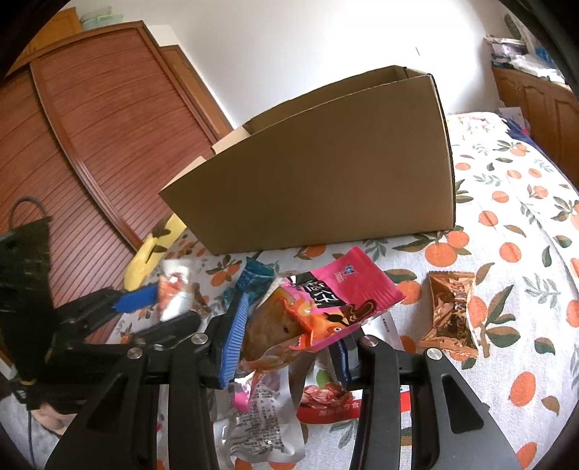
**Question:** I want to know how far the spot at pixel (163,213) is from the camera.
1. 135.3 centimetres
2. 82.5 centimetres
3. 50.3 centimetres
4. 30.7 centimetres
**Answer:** 2. 82.5 centimetres

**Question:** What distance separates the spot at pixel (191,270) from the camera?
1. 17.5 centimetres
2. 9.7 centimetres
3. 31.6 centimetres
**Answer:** 3. 31.6 centimetres

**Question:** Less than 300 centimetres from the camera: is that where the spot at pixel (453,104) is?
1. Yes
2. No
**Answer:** 1. Yes

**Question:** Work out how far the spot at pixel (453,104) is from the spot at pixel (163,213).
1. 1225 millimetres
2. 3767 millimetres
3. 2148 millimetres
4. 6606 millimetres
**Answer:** 3. 2148 millimetres

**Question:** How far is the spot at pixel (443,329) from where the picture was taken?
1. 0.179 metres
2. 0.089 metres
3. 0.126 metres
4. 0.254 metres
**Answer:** 2. 0.089 metres

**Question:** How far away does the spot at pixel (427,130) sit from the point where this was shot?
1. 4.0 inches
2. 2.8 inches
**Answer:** 1. 4.0 inches

